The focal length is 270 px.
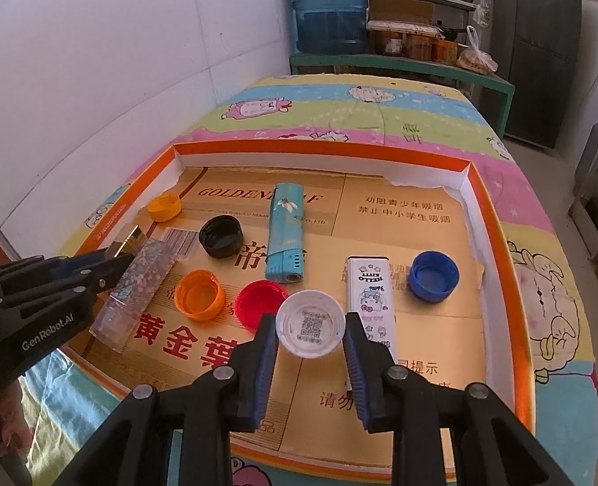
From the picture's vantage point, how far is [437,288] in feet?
0.49

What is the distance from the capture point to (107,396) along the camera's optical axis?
0.12 meters

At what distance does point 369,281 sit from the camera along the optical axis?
146 mm

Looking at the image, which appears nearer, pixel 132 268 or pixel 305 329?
pixel 305 329

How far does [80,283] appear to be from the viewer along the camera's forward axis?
112 mm

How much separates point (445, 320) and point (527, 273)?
92 mm

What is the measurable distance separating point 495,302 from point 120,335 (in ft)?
0.77

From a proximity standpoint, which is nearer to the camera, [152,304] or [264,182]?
[152,304]

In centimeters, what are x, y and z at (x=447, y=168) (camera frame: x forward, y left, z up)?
(20.7, -13.0, 6.6)

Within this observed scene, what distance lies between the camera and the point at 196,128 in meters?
0.39

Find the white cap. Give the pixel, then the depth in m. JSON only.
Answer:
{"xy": [310, 323], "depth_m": 0.118}

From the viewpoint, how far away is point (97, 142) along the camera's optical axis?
25.4cm

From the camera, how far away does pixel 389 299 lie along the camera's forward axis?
138 millimetres

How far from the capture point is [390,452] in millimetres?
94

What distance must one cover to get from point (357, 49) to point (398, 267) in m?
0.93

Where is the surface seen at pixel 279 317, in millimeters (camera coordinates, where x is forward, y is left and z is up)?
(116, 9, -33)

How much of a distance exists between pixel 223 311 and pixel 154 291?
0.06 metres

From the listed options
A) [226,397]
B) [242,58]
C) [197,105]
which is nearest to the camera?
[226,397]
